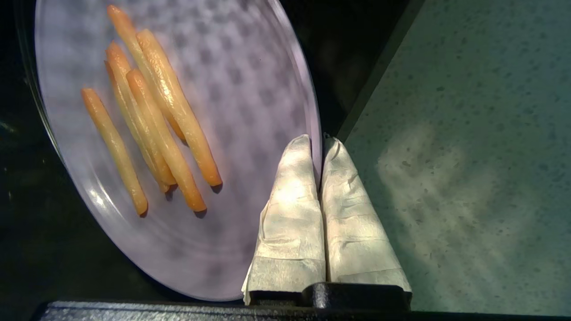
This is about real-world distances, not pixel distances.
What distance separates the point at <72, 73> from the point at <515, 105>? I get 0.273 m.
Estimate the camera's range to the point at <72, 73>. The camera is 0.194 m from the point at <72, 73>.
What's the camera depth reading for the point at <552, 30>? Roughly 0.141 m from the viewpoint.
